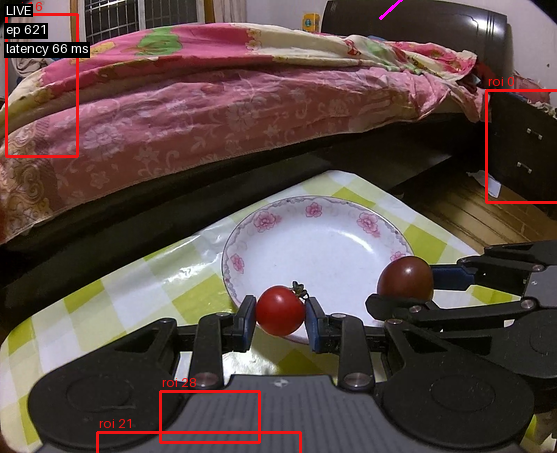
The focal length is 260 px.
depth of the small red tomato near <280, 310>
13.4 centimetres
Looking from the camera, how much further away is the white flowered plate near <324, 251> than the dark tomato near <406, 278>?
12.2 centimetres
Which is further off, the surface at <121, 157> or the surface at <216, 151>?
the surface at <216, 151>
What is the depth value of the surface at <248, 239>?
26.3 centimetres
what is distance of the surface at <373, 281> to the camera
24.1 centimetres
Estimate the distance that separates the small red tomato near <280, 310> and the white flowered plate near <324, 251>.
14.8 centimetres
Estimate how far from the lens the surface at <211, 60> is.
24.9 centimetres
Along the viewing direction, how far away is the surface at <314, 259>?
26.4 centimetres
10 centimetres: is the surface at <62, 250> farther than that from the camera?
yep
